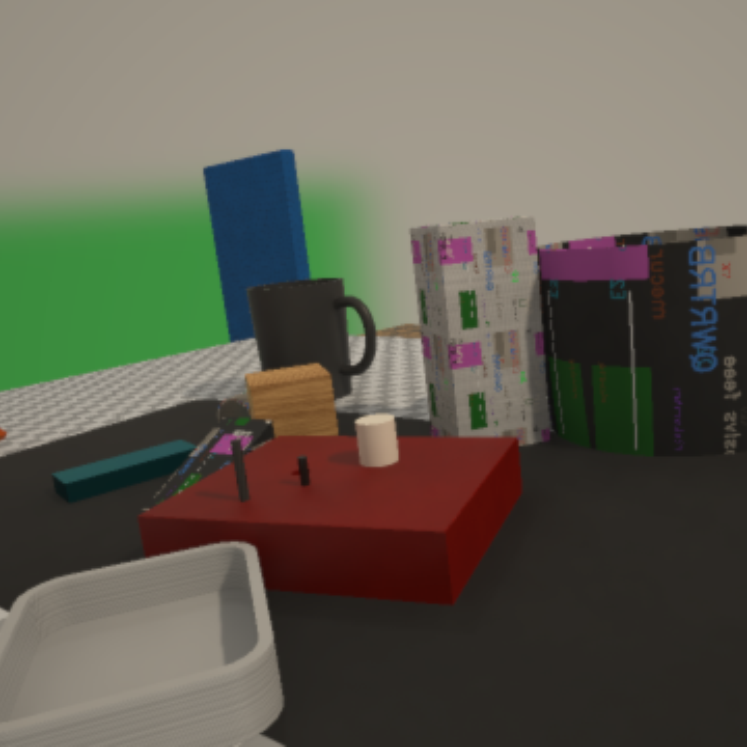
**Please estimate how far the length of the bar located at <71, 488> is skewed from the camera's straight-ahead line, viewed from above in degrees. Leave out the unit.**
56

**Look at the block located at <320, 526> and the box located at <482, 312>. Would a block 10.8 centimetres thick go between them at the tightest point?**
Nope

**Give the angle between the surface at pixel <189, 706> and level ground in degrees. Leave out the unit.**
90

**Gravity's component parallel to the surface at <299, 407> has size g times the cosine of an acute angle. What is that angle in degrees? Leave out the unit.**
0

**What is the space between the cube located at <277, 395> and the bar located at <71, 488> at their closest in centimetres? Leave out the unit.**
3.8

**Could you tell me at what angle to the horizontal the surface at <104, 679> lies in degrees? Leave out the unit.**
0

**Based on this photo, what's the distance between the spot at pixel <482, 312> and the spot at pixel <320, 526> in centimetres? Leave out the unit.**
19.4

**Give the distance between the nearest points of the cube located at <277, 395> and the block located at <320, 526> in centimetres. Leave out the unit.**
5.0

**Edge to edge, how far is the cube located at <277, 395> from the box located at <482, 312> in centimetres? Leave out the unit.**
6.3

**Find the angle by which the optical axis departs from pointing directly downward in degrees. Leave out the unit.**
79

